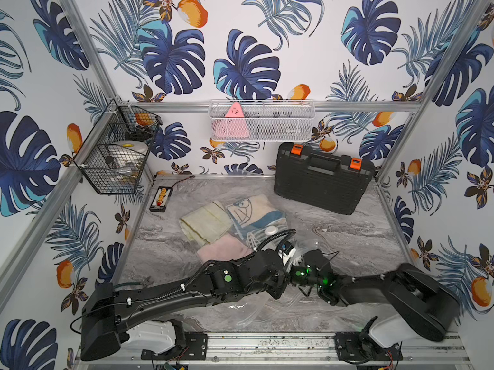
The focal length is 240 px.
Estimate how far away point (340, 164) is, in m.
0.901
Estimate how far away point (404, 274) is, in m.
0.503
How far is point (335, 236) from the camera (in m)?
1.020
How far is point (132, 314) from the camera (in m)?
0.419
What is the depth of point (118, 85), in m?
0.895
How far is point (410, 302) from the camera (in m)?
0.460
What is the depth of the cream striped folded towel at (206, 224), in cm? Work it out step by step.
Opposite edges: (186, 235), (226, 213)
Real size ≈ 19.1 cm
Apparent size = √((226 - 186)² + (235 - 213)²) = 46 px
Depth = focal length · real size / apparent size = 240 · 19.1 / 46 = 99.7 cm
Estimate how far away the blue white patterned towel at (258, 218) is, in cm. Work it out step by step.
Opposite edges: (238, 228), (277, 208)
Real size ≈ 19.2 cm
Apparent size = √((277 - 238)² + (228 - 208)²) = 44 px
Depth = focal length · real size / apparent size = 240 · 19.2 / 44 = 104.7 cm
